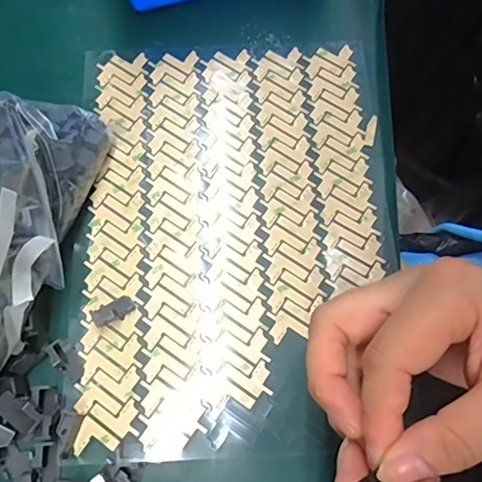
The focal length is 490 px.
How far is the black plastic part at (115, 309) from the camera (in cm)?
26.4
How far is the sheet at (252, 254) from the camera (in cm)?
28.1
